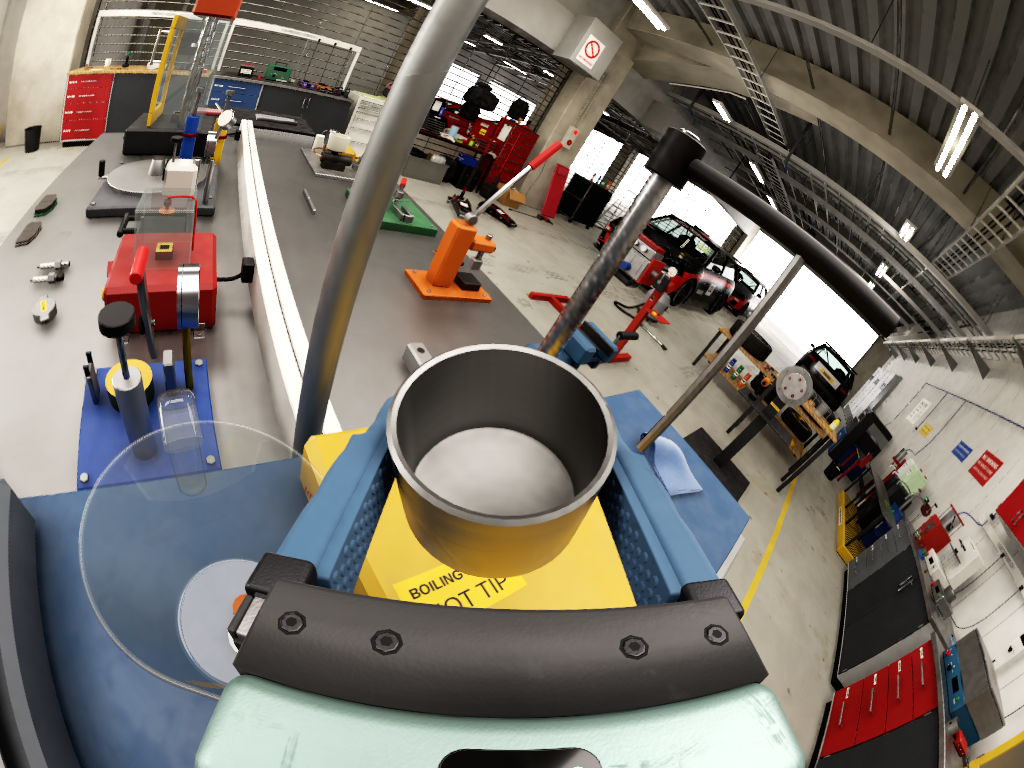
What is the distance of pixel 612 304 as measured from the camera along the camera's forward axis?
484.2cm

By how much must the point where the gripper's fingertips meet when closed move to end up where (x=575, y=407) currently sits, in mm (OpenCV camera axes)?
(29, -7, -21)

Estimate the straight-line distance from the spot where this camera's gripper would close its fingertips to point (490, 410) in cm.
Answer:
0.6

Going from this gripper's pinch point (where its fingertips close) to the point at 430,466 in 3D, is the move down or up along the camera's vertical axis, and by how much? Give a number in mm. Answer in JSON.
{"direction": "down", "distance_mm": 18}

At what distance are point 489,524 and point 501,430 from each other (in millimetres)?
82

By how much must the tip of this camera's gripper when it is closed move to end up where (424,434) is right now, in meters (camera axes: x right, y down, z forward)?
(-0.029, 0.004, -0.013)

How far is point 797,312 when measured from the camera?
21.500 metres

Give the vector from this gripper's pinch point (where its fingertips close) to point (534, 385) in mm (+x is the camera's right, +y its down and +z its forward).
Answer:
(15, -15, -12)

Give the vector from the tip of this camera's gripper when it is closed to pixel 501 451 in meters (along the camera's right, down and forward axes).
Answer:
(0.001, 0.013, 0.003)

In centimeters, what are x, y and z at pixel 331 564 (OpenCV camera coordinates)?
(-3.8, 3.8, 7.2)

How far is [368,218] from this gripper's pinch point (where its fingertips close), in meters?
0.162

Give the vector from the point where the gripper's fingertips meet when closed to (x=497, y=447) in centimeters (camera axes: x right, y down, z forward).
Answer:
(0.0, 1.2, 0.5)

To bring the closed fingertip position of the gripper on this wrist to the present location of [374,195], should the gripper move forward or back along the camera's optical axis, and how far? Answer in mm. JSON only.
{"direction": "forward", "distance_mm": 53}

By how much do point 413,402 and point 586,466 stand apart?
67 millimetres

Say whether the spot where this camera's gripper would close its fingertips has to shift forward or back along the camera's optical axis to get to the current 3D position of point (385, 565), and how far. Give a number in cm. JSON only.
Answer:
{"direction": "forward", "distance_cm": 6.0}

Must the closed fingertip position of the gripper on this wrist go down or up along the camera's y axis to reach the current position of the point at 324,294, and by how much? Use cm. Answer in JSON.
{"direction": "up", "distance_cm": 8.0}

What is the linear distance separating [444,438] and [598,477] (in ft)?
0.265

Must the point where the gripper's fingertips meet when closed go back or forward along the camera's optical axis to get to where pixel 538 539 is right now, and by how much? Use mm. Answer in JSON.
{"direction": "back", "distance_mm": 59}

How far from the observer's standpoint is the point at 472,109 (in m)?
5.148

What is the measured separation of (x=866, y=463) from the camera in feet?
14.602
